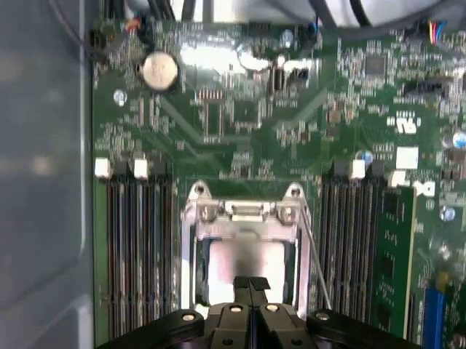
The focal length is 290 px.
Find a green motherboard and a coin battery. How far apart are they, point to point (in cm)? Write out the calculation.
Green motherboard: at (219, 123), depth ≈ 16.9 cm
Coin battery: at (159, 70), depth ≈ 16.1 cm
Gap across the image ≈ 4.4 cm
Depth gap = 16.9 - 16.1 = 0.8 cm
Total distance = √(gap across the image² + depth gap²) = √(4.4² + 0.8²) = 4.5 cm
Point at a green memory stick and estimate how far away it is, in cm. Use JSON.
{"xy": [393, 254], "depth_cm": 15.3}
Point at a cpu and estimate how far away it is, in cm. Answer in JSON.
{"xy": [247, 254], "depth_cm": 16.6}
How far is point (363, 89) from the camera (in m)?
0.169
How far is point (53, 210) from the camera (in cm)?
13.8
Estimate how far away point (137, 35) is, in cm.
15.2
